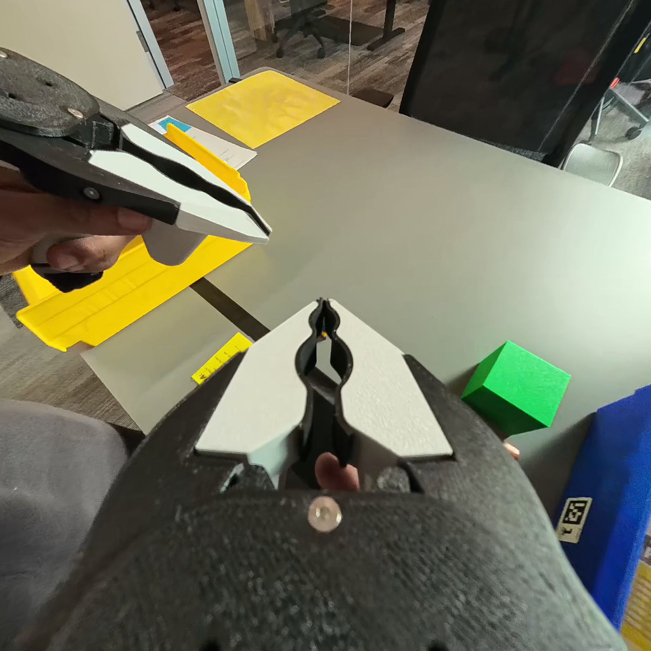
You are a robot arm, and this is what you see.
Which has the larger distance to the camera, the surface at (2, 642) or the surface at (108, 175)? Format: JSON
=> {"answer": "surface at (2, 642)"}
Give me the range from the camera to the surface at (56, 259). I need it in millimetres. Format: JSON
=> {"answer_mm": 167}
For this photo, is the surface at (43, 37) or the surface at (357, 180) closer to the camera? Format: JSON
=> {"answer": "surface at (357, 180)"}
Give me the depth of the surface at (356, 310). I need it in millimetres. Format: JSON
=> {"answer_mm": 372}
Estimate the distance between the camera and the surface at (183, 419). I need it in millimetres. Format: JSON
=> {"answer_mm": 71}
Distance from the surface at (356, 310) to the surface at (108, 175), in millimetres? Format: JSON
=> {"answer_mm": 287}
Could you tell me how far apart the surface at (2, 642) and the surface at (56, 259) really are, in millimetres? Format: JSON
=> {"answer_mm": 219}
